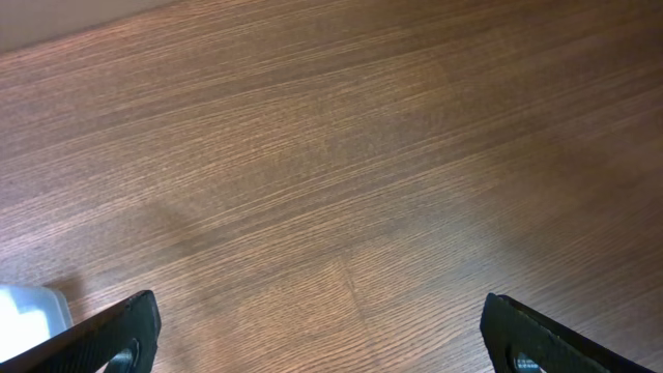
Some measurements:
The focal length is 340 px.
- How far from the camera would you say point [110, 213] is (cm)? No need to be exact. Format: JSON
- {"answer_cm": 28}
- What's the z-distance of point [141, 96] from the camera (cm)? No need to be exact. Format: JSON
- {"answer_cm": 30}
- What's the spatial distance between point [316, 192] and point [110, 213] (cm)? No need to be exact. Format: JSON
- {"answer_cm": 17}
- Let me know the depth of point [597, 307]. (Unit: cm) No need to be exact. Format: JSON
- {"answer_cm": 30}
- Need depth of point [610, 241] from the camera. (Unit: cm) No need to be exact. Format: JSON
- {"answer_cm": 31}
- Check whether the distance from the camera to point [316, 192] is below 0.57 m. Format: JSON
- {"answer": true}
